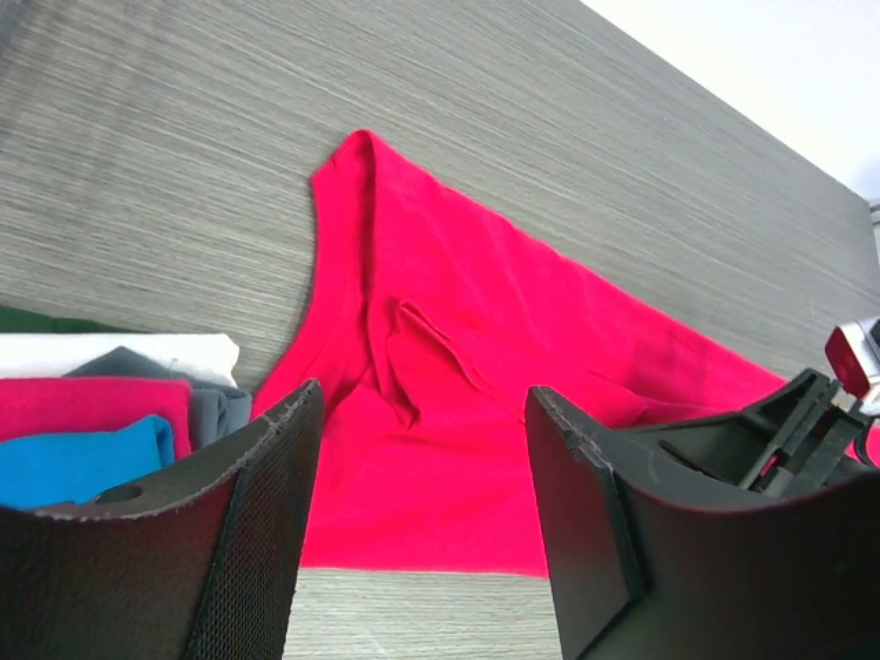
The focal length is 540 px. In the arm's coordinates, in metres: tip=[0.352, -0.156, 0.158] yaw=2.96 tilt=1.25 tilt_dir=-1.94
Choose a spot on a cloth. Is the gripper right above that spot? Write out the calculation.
Cloth: at (52, 468)
Where the gripper would land: (290, 448)
Offset right in the picture ≈ -0.090 m
Offset up in the picture ≈ -0.016 m
Picture right, in the arm's axes = (cos(yaw), sin(yaw)) = (cos(2.96), sin(2.96)) = (-0.984, 0.181)
Picture up, in the arm's axes = (-sin(yaw), cos(yaw)) = (-0.181, -0.984)
Move = offset right × picture right + offset up × picture up = -0.090 × (-0.984, 0.181) + (-0.016) × (-0.181, -0.984) = (0.091, -0.001) m
Target = tip + move = (0.352, -0.156) + (0.091, -0.001) = (0.443, -0.157) m
Length of the move = √(0.091² + (-0.001)²) = 0.091 m
Lined up (within 0.02 m)? 0.091 ≥ 0.02, so no
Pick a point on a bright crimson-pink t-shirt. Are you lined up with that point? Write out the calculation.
Bright crimson-pink t-shirt: at (444, 312)
Where the gripper would land: (290, 448)
Offset right in the picture ≈ 0.078 m
Offset up in the picture ≈ 0.079 m
Picture right, in the arm's axes = (cos(yaw), sin(yaw)) = (cos(2.96), sin(2.96)) = (-0.984, 0.181)
Picture up, in the arm's axes = (-sin(yaw), cos(yaw)) = (-0.181, -0.984)
Move = offset right × picture right + offset up × picture up = 0.078 × (-0.984, 0.181) + 0.079 × (-0.181, -0.984) = (-0.091, -0.064) m
Target = tip + move = (0.352, -0.156) + (-0.091, -0.064) = (0.261, -0.220) m
Length of the move = √((-0.091)² + (-0.064)²) = 0.111 m
Lined up (within 0.02 m)? 0.111 ≥ 0.02, so no
